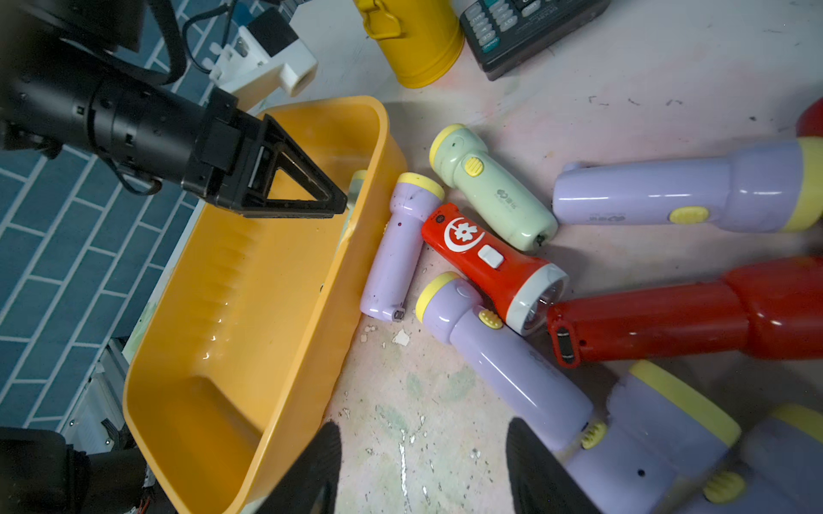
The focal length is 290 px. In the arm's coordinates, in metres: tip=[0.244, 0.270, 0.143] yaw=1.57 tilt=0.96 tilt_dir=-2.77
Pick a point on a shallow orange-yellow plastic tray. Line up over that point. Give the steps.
Shallow orange-yellow plastic tray: pixel (238, 361)
Where the gripper would land: (505, 414)
Gap right in the picture ~ -0.309 m
Gap up in the picture ~ 0.047 m
Picture right, in the arm's axes = (cos(yaw), sin(yaw)) = (cos(1.57), sin(1.57)) = (0.001, 1.000)
Picture up, in the arm's axes = (-sin(yaw), cos(yaw)) = (-1.000, 0.001)
Move = gap right * picture right + gap up * picture up = -0.309 * (0.001, 1.000) + 0.047 * (-1.000, 0.001) = (-0.047, -0.309) m
New position = tip + move = (0.244, 0.270) + (-0.047, -0.309) = (0.197, -0.039) m
Distance to move = sqrt((-0.047)**2 + (-0.309)**2) = 0.313 m
Lined up already (within 0.02 m)? 0.313 >= 0.02, so no
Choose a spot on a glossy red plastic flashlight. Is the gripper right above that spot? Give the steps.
Glossy red plastic flashlight: pixel (521, 281)
Where the gripper would land: (505, 414)
Gap right in the picture ~ 0.028 m
Gap up in the picture ~ 0.073 m
Picture right, in the arm's axes = (cos(yaw), sin(yaw)) = (cos(1.57), sin(1.57)) = (0.001, 1.000)
Picture up, in the arm's axes = (-sin(yaw), cos(yaw)) = (-1.000, 0.001)
Move = gap right * picture right + gap up * picture up = 0.028 * (0.001, 1.000) + 0.073 * (-1.000, 0.001) = (-0.073, 0.028) m
New position = tip + move = (0.244, 0.270) + (-0.073, 0.028) = (0.171, 0.298) m
Distance to move = sqrt((-0.073)**2 + 0.028**2) = 0.078 m
Lined up (within 0.02 m)? 0.078 >= 0.02, so no
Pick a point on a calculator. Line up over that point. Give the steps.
Calculator: pixel (510, 29)
Where the gripper would land: (505, 414)
Gap right in the picture ~ 0.049 m
Gap up in the picture ~ 0.316 m
Picture right, in the arm's axes = (cos(yaw), sin(yaw)) = (cos(1.57), sin(1.57)) = (0.001, 1.000)
Picture up, in the arm's axes = (-sin(yaw), cos(yaw)) = (-1.000, 0.001)
Move = gap right * picture right + gap up * picture up = 0.049 * (0.001, 1.000) + 0.316 * (-1.000, 0.001) = (-0.316, 0.049) m
New position = tip + move = (0.244, 0.270) + (-0.316, 0.049) = (-0.072, 0.319) m
Distance to move = sqrt((-0.316)**2 + 0.049**2) = 0.320 m
Lined up already (within 0.02 m)? 0.320 >= 0.02, so no
